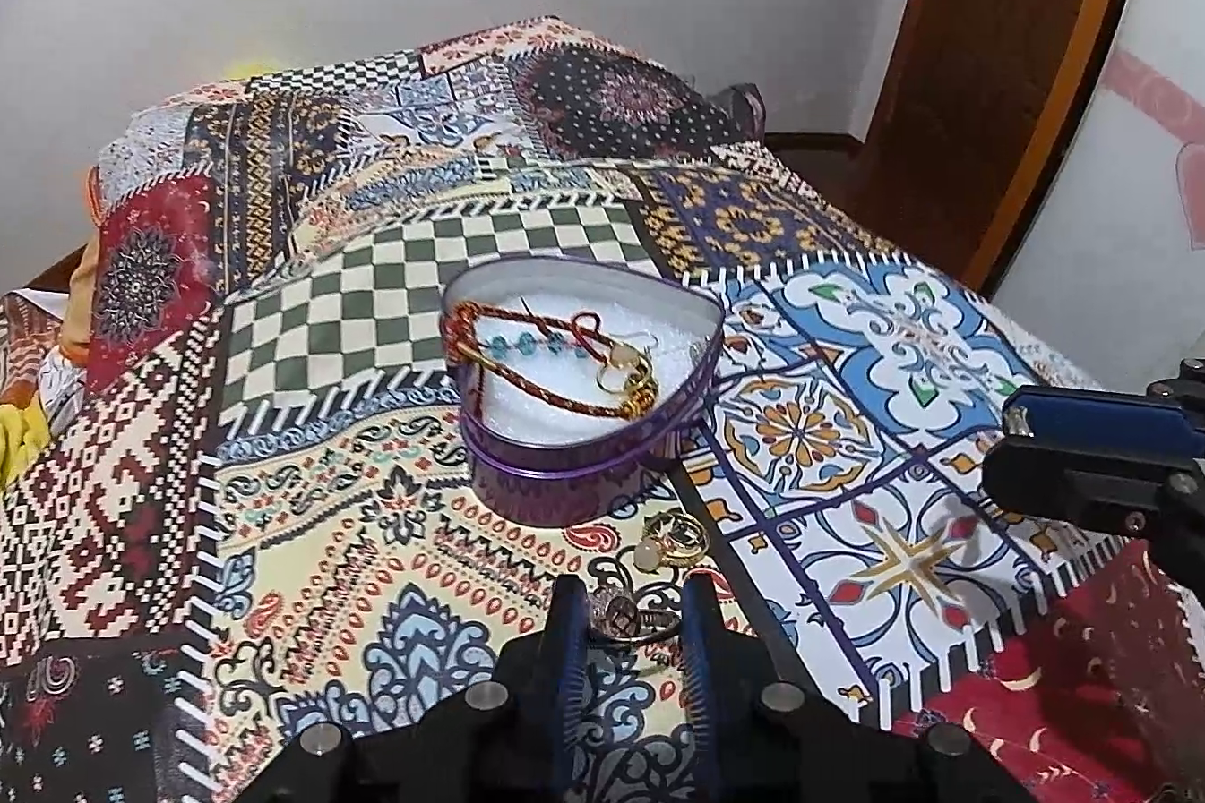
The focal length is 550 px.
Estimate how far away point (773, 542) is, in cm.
16.2
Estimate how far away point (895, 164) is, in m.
1.690
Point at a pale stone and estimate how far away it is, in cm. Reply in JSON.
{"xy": [673, 545], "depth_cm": 16.1}
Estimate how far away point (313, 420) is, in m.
0.182
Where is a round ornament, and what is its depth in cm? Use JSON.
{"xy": [628, 621], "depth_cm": 14.3}
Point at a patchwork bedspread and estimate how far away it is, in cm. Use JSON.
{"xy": [906, 380], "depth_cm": 21.2}
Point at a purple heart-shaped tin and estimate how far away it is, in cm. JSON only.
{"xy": [547, 487], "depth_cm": 14.9}
